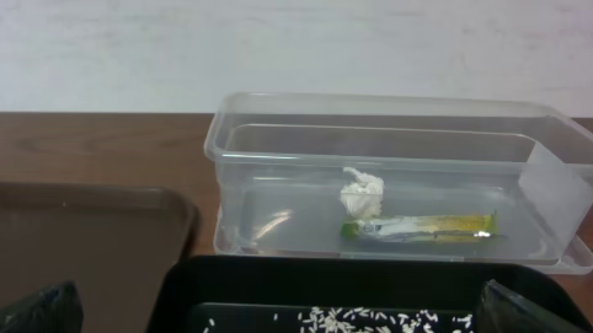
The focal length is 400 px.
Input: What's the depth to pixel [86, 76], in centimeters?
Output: Approximately 57.0 centimeters.
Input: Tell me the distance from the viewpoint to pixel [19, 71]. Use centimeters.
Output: Looks like 56.0 centimeters.
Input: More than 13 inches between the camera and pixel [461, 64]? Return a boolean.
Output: true
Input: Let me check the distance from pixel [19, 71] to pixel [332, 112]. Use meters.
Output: Estimated: 0.480 meters.
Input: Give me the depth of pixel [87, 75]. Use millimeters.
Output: Pixel [87, 75] sits about 569 millimeters away.
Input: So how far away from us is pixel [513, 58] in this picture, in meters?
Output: 0.591 meters, roughly.
